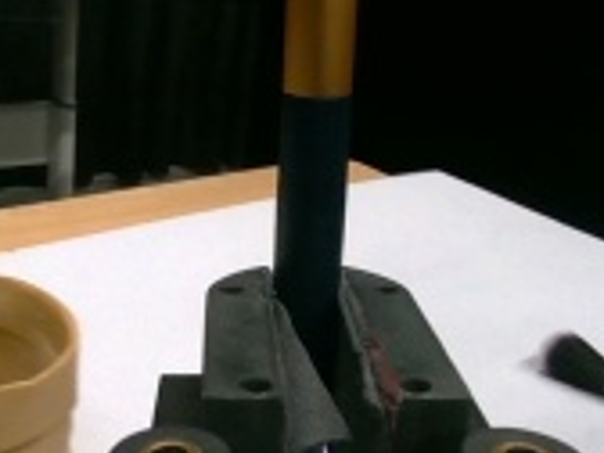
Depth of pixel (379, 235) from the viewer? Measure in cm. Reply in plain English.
Pixel (379, 235) sits 53.2 centimetres from the camera.
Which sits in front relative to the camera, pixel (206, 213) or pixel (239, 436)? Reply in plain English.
For pixel (206, 213) versus pixel (239, 436), closer to the camera is pixel (239, 436).
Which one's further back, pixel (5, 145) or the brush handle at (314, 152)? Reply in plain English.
Between pixel (5, 145) and the brush handle at (314, 152), the one lying at greater depth is pixel (5, 145).
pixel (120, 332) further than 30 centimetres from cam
Yes.
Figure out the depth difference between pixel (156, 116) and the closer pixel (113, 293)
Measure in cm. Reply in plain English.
Taking pixel (113, 293) as the reference, pixel (156, 116) is farther away by 200.3 centimetres.
